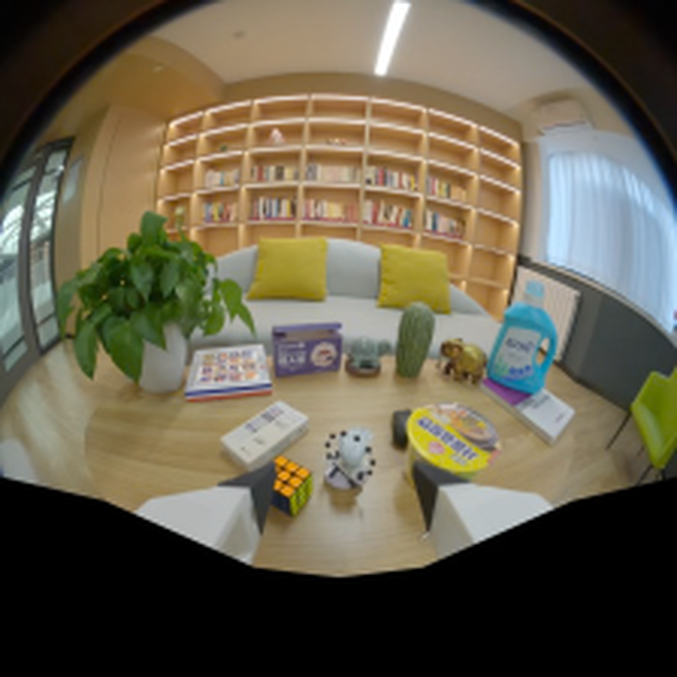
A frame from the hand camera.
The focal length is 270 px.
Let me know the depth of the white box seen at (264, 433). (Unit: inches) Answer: 15.6 inches
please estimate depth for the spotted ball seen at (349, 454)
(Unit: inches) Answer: 11.9 inches
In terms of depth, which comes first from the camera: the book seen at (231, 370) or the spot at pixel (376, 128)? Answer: the book seen at (231, 370)
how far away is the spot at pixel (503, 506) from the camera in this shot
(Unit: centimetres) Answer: 6.5 centimetres
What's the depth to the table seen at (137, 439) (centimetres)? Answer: 35.5 centimetres
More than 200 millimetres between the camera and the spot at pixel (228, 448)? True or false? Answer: true
